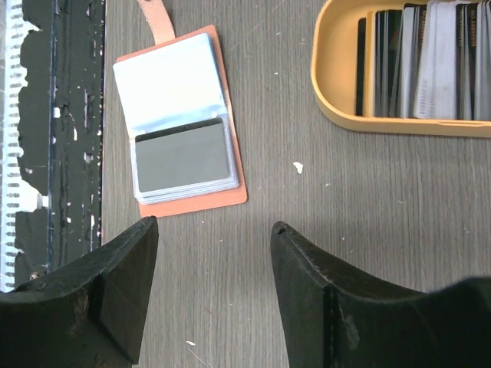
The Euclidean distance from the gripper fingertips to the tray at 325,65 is 7 inches.
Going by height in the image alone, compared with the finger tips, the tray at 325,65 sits higher.
